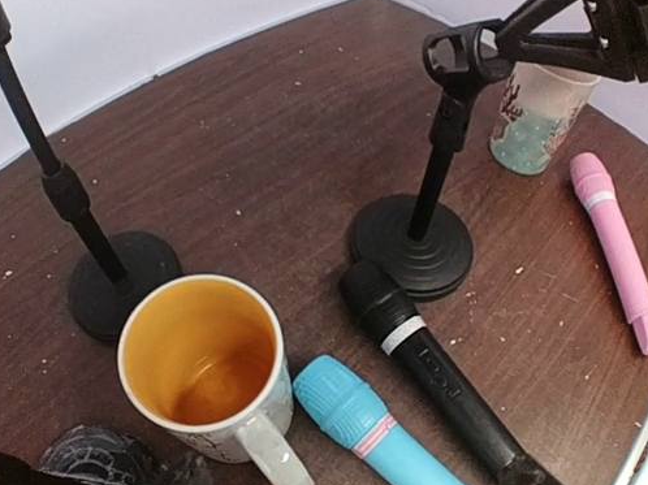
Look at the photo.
Q1. A curtain is raised over the photo from its bottom edge. Which of the pink microphone at <617, 247> or the blue microphone at <380, 442> gets covered first?
A1. the blue microphone

Q2. If a tool sweeps the blue microphone at <380, 442> leftward in the camera image, does the blue microphone at <380, 442> get closer to the orange-lined mug?
A2. yes

Q3. If a function returns true when its first argument is nearer the camera, does `check(the blue microphone at <380, 442>, the pink microphone at <617, 247>)` return true?
A3. yes

Q4. Someone says the pink microphone at <617, 247> is farther from the camera than the blue microphone at <380, 442>. Are they right?
A4. yes

Q5. If I crop the image to keep only what lies left of the gripper, will the orange-lined mug still be in the crop?
A5. yes

Q6. If a pointer moved straight across the picture from left to right, would it pass the pink microphone at <617, 247> before the blue microphone at <380, 442>?
A6. no

